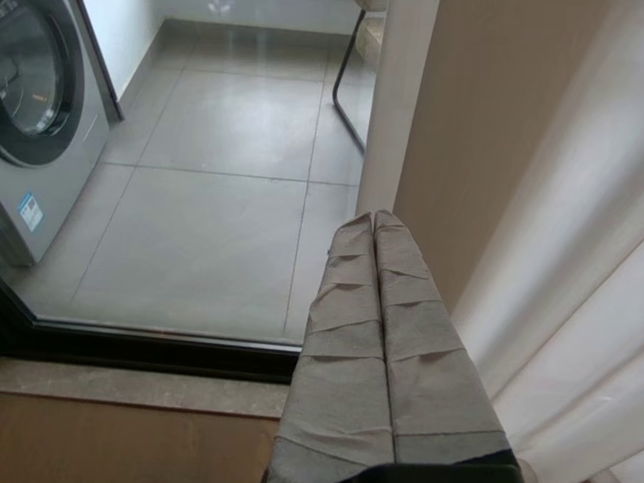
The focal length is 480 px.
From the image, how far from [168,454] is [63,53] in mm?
1002

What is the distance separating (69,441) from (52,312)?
0.35 metres

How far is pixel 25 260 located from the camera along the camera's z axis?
122.2cm

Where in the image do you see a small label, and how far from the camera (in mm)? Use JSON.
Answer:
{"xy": [31, 211], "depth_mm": 1196}

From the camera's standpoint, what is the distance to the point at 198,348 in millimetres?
1091

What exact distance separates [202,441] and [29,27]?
1004mm

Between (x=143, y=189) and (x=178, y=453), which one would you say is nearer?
(x=178, y=453)

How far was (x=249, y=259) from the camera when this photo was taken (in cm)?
132.4

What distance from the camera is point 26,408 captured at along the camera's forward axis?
3.448 ft

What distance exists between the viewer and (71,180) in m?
1.35

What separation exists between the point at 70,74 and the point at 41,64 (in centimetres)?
9.9

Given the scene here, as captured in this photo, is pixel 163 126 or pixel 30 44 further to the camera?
pixel 163 126

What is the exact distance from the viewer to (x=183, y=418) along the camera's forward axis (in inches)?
41.66

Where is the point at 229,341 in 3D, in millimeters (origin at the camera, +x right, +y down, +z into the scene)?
(-209, 232, 1107)

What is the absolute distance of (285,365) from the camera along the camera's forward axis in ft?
3.65

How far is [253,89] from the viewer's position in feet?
5.60

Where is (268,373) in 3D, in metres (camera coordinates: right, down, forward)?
(-0.124, 0.313, 1.130)
